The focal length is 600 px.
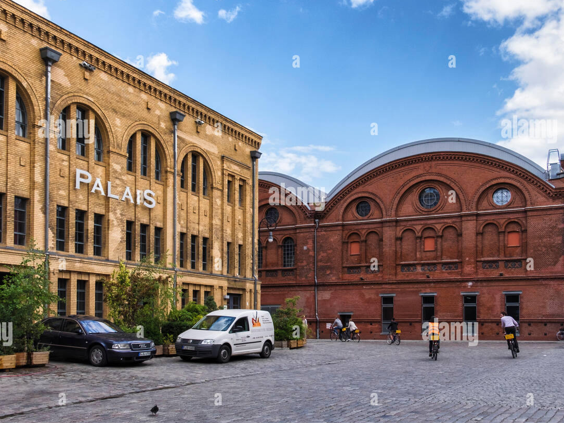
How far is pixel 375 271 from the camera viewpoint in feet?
150

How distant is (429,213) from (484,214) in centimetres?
391

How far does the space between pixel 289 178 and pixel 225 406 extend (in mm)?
42885

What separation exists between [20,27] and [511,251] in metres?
33.2

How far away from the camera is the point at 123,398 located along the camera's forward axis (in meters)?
11.8

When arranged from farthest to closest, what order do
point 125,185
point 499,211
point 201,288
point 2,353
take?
point 499,211
point 201,288
point 125,185
point 2,353

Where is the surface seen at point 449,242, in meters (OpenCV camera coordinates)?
(12.18, 2.25, 43.62)

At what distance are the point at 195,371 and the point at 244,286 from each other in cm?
1865

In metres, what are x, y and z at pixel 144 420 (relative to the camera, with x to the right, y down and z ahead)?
(-2.05, 3.13, 9.03)

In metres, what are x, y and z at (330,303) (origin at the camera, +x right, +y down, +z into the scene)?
(3.78, 7.21, 46.97)

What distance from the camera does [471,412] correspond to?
9641 millimetres

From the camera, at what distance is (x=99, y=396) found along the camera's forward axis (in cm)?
1212

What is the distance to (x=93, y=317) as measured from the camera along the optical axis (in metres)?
20.0

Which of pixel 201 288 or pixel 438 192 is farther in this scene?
pixel 438 192

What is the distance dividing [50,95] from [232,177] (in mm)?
13917

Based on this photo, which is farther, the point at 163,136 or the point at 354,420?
the point at 163,136

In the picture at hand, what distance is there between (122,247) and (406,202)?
25.1 m

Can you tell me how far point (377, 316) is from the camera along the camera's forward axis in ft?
147

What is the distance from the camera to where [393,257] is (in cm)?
4507

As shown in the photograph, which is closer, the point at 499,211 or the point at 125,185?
the point at 125,185

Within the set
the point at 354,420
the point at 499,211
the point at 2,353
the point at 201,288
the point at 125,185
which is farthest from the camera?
the point at 499,211

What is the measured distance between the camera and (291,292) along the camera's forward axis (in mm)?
48519

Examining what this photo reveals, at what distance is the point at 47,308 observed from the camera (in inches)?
737
